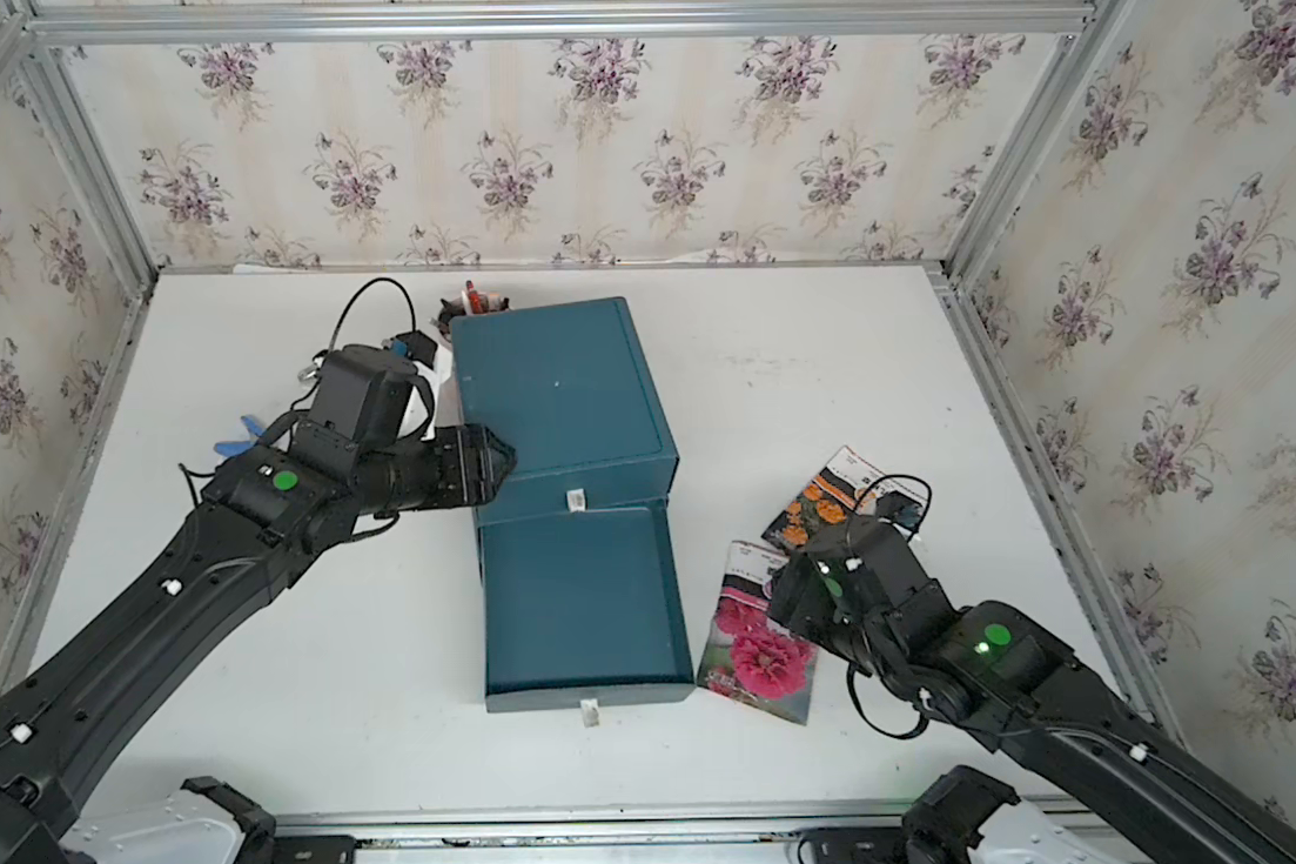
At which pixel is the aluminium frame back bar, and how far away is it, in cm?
(388, 14), 96.9 cm
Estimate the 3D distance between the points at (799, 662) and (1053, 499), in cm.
43.6
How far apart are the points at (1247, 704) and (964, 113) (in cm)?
70.4
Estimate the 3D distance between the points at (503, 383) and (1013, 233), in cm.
79.3
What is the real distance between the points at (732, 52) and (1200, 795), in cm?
83.5
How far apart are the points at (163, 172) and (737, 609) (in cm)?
89.4
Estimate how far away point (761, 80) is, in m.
1.060
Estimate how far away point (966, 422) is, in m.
1.083
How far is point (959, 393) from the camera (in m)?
1.109
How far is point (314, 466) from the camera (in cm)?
59.1
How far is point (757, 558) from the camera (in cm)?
94.1
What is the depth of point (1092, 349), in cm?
101.6
